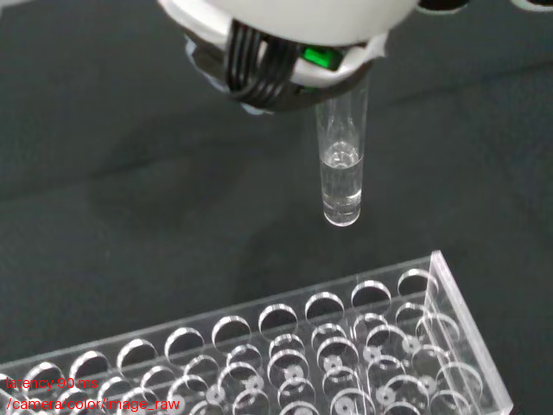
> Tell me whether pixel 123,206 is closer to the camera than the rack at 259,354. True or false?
false
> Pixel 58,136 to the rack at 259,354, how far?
The distance is about 0.291 m.
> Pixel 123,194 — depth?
Somewhere near 0.425 m.
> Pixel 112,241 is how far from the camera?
That's 0.396 m.
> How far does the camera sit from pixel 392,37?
Its depth is about 0.503 m.
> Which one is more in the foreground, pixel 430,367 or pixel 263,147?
It's pixel 430,367.
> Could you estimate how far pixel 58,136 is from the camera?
That's 0.480 m.
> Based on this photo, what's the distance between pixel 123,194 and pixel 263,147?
Roughly 0.119 m in a straight line.
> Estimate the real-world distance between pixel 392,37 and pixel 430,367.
Somewhere around 0.325 m.
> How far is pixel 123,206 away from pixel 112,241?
My estimate is 0.034 m.
